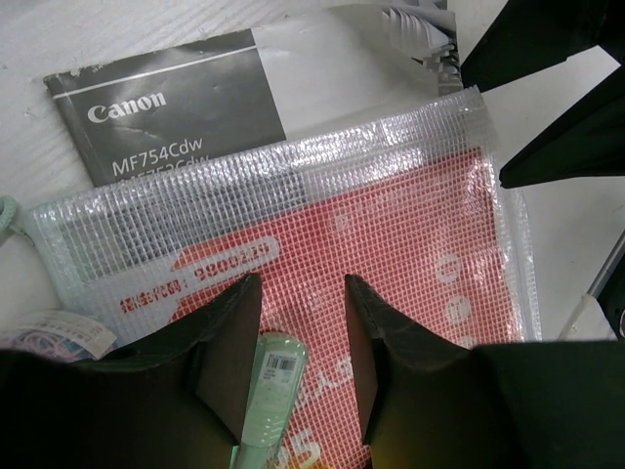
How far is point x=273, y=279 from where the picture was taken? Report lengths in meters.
Approx. 0.182 m.

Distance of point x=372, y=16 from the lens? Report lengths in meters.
Approx. 0.193 m.

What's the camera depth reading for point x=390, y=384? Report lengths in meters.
Approx. 0.064 m.

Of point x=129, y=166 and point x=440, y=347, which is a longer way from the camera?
Point x=129, y=166.

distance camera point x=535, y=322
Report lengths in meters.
Approx. 0.287 m.

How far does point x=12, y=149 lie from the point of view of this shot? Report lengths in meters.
Approx. 0.148 m.

